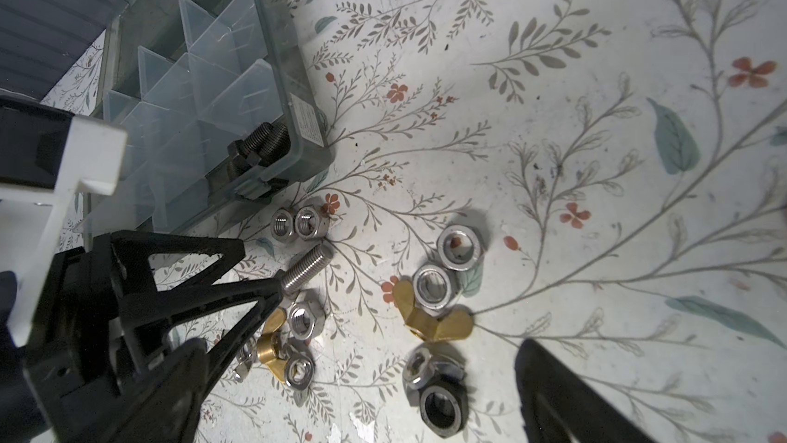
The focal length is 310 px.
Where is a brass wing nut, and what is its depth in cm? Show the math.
Pixel: (447, 328)
Edges: (393, 299), (466, 336)
Apparent size = √((466 − 393)² + (336 − 299)²) = 82 px
Actual size ≈ 4.5 cm
Distance from the camera = focal length × actual size ÷ apparent size = 310 × 4.5 ÷ 82 = 17.0 cm
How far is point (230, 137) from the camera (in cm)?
27.0
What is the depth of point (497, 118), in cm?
18.3
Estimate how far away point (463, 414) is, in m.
0.161
